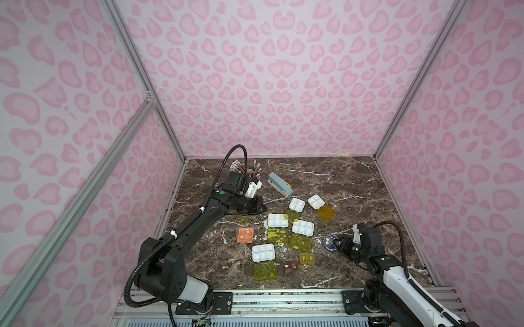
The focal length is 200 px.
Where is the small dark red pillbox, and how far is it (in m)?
(290, 265), 0.841 m
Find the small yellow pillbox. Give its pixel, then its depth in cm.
(305, 257), 83.9 cm
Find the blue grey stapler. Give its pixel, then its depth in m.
(276, 181), 1.052 m
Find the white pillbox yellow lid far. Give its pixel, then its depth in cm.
(327, 213), 99.2 cm
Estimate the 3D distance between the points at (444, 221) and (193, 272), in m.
1.031
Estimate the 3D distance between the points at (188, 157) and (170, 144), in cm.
14.4
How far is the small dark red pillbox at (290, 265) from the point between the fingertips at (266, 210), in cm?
25.2
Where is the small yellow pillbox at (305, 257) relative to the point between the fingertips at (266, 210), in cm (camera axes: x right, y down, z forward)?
15.8, 19.9, 1.6
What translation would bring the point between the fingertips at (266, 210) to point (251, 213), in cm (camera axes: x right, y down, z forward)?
-5.5, -0.5, -9.0
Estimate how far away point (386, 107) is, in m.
1.025
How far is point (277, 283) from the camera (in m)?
0.798
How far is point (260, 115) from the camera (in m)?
1.068
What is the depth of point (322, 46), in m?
0.832
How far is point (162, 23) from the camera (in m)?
0.766
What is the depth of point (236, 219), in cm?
97.3
